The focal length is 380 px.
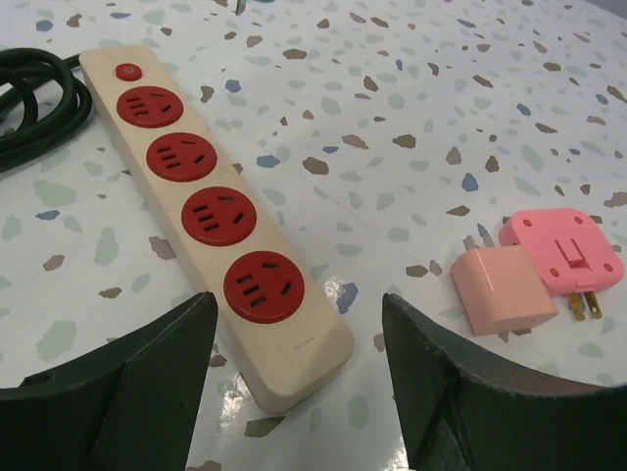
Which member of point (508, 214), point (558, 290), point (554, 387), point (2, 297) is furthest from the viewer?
point (508, 214)

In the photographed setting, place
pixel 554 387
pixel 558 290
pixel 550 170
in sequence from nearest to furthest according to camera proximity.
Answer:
pixel 554 387
pixel 558 290
pixel 550 170

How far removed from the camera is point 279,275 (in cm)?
17.9

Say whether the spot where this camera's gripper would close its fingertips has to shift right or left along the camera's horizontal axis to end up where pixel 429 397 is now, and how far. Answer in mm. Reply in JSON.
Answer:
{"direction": "right", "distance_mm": 34}

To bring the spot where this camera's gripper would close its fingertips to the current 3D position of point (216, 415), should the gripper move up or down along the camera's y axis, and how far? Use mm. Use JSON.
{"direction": "down", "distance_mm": 55}

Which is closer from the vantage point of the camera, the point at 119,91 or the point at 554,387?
the point at 554,387

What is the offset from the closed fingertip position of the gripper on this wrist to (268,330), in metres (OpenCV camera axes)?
(-0.014, 0.015, 0.017)

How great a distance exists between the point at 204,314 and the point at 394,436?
11.1 centimetres

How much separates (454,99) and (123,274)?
0.956 feet

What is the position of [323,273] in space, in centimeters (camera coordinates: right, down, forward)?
(0.2, 2.0, 21.9)

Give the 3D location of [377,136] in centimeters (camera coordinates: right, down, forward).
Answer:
(4.4, -7.7, 28.9)

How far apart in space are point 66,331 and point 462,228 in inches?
9.22

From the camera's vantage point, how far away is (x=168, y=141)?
0.211 metres

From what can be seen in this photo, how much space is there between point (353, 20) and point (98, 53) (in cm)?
24.1

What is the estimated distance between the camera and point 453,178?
0.278 metres

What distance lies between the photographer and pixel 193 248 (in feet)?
0.591

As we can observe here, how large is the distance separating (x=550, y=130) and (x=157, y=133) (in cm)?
31.6

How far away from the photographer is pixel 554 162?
30.6 cm

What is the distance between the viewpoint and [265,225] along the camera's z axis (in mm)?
196

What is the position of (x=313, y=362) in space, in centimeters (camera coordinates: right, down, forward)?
(-0.2, 5.3, 16.2)

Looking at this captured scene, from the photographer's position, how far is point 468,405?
6.8 centimetres

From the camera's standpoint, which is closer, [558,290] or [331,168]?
[558,290]

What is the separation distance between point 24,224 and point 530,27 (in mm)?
514

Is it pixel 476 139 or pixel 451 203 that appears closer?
pixel 451 203

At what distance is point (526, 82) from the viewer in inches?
14.37

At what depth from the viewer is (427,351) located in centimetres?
9.1

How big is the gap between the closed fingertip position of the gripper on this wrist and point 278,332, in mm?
26
